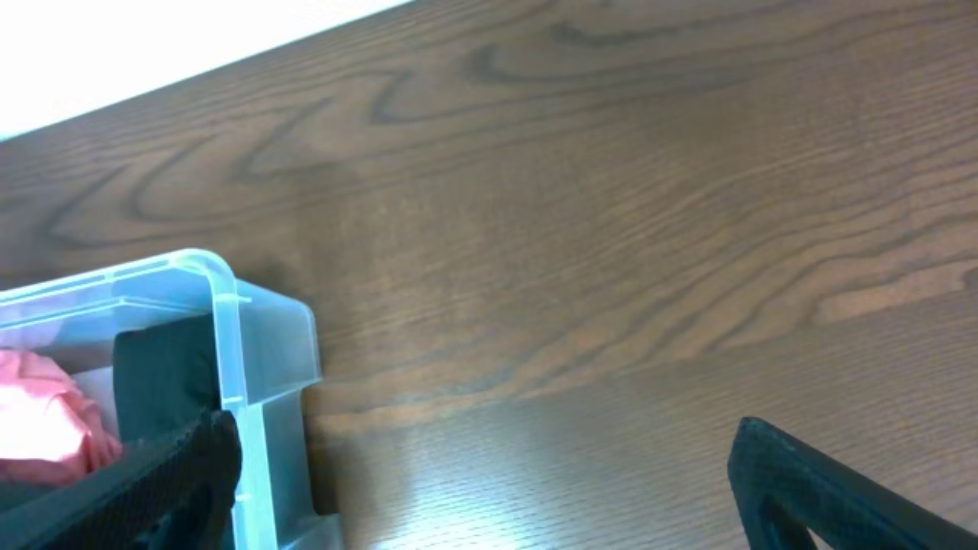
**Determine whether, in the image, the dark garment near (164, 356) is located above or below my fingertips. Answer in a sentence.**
The dark garment near (164, 356) appears above the fingertips in the image.

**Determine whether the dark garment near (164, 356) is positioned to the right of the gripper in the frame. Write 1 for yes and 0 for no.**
0

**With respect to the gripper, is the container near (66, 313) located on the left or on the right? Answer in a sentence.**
To grasp the container near (66, 313), the jaws have to slide left.

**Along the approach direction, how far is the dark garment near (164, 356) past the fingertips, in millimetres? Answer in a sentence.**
Only counting the approach direction, the dark garment near (164, 356) is forward of the fingertip plane by 230 mm.

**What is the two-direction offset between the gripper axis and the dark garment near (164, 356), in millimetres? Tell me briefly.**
It's 237 mm to the left and 135 mm down.

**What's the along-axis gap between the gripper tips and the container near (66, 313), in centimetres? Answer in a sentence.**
Ignoring sideways offset, the container near (66, 313) is ahead of the fingertips along the gripper's axis by 20.9 cm.

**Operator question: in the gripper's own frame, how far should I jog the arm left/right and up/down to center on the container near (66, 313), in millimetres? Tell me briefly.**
You'd move 277 mm to the left and 88 mm down.

